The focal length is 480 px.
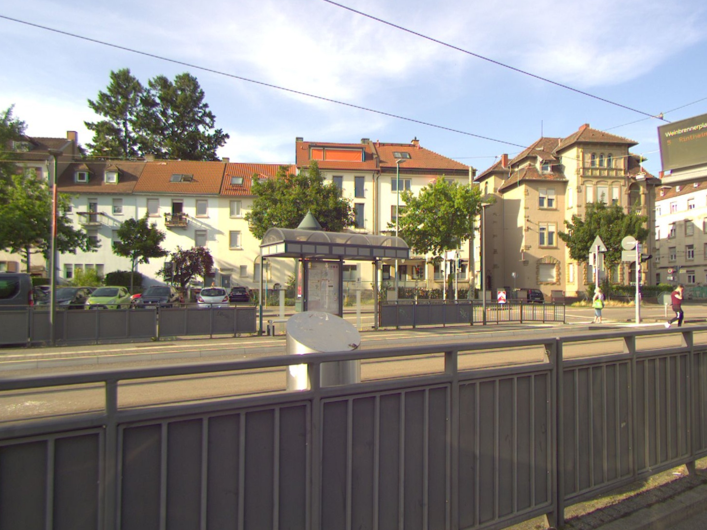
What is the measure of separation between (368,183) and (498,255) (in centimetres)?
1807

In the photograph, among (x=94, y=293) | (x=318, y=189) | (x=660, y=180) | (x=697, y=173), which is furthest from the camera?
(x=318, y=189)

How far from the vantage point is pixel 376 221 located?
48.5 metres

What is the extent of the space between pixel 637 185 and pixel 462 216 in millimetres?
24824

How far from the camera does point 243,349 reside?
10654 millimetres

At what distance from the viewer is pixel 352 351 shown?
10.9 m

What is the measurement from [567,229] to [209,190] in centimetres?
3393

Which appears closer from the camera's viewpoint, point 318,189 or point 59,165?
point 318,189

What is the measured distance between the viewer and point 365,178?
159 ft

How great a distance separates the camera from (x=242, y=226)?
46685 mm

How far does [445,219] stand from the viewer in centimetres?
3991

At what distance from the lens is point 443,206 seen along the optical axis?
117ft

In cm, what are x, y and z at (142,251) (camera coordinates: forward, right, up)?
(3658, -1644, 101)

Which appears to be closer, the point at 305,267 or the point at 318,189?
the point at 305,267

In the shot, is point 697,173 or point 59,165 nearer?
point 697,173

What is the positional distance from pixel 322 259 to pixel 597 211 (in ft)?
108

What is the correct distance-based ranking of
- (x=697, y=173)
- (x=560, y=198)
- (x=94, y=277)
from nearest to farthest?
(x=697, y=173) < (x=94, y=277) < (x=560, y=198)

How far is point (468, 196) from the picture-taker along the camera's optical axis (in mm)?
40414

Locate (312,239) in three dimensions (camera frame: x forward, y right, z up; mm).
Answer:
(13079, -1139, 670)

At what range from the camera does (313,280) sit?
14961 mm

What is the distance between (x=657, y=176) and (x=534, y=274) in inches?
1825

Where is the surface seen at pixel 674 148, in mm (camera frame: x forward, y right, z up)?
(6600, 4322, 1509)

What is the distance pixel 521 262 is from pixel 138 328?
1768 inches
